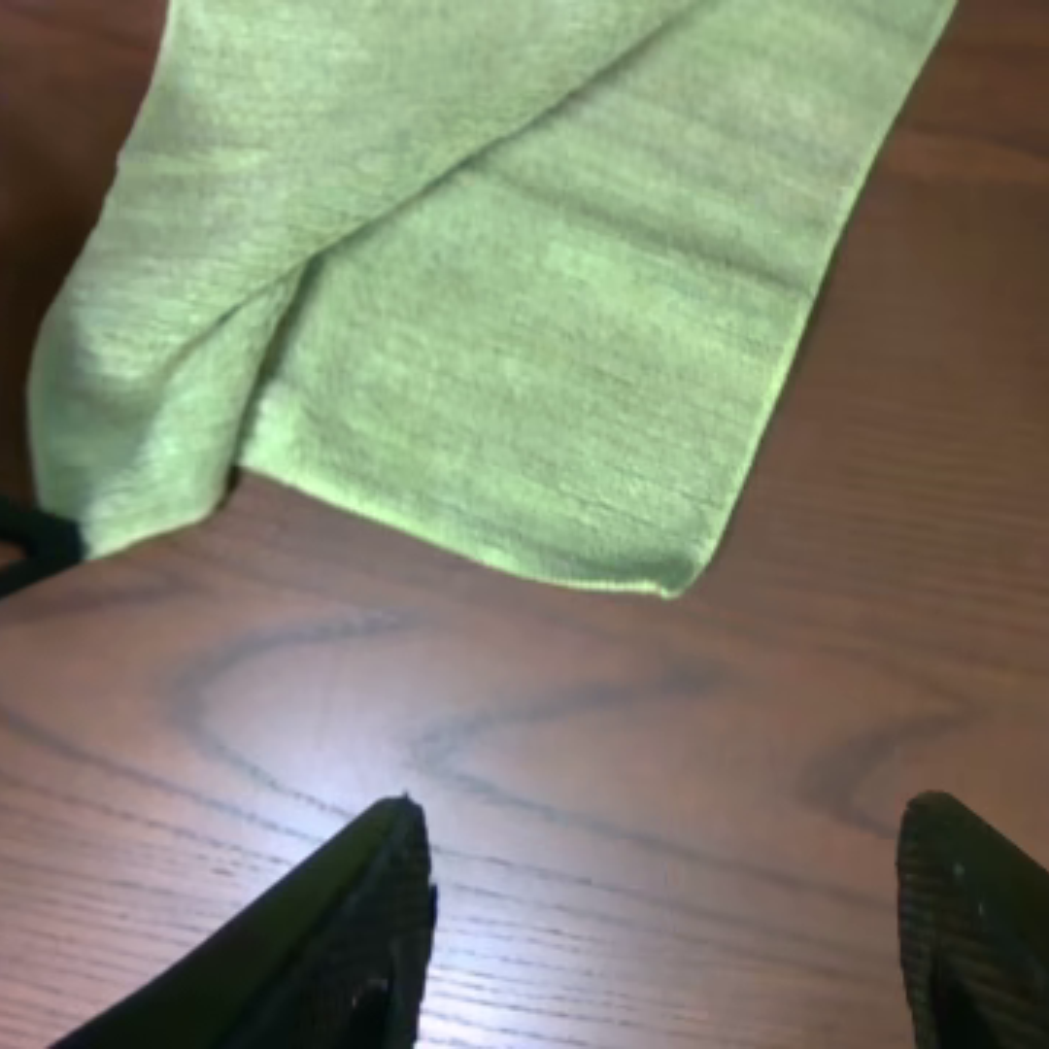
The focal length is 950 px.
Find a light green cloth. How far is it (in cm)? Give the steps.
Position in the image: (438, 295)
Endpoints: (87, 245), (811, 297)
Size in pixels = sqrt((811 - 87)**2 + (297 - 245)**2) = 726 px
Physical size ~ 26.2 cm
Depth = focal length * physical size / size in pixels = 950 * 26.2 / 726 = 34.3 cm
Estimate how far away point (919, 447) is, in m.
0.326
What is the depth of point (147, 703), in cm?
34.6
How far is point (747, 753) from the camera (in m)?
0.329
